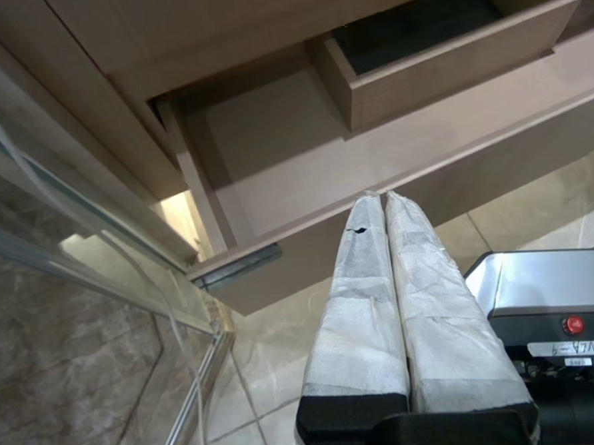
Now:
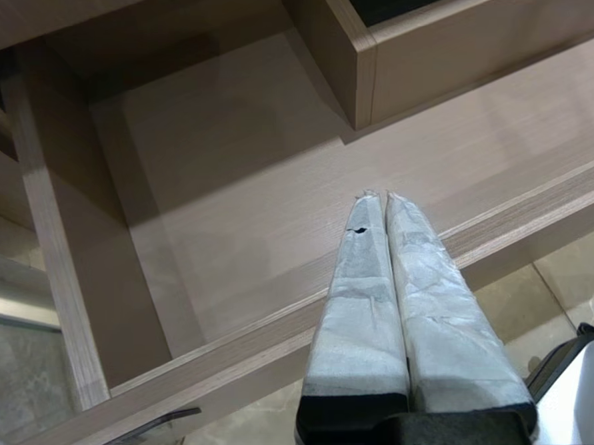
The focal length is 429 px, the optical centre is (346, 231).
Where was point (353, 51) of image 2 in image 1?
[349, 89]
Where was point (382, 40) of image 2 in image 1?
[366, 82]
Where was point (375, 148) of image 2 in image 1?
[363, 143]
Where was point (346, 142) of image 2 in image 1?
[345, 139]
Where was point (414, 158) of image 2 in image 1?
[387, 149]
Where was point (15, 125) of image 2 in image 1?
[168, 129]
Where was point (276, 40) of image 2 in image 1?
[300, 74]
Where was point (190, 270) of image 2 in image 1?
[253, 215]
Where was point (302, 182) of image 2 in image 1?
[318, 163]
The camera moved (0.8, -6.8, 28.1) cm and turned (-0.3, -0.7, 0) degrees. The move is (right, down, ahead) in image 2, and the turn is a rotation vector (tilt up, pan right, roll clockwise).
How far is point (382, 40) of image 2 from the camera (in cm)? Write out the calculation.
Match in image 1: (366, 82)
Lens distortion: small
Corrected for the turn = (366, 82) rotated by (0.3, 0.7, 0) degrees = (371, 79)
Shift in y = 79 - 40 = 39 px
Pixels from centre = 79 - 231 = -152 px
Depth = (focal length * move down - pixels from centre * move ahead) / shift = (429 * (-6.8) - (-152) * 28.1) / 39 = (-2917.2 - (-4271.2)) / 39 = 1354 / 39 = 34.7 cm
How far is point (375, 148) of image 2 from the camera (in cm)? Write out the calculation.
Match in image 1: (363, 143)
Lens distortion: small
Corrected for the turn = (363, 143) rotated by (0.3, 0.7, 0) degrees = (368, 141)
Shift in x = 368 - 375 = -7 px, too small to triangulate
Estimated depth ≈ 45.3 cm
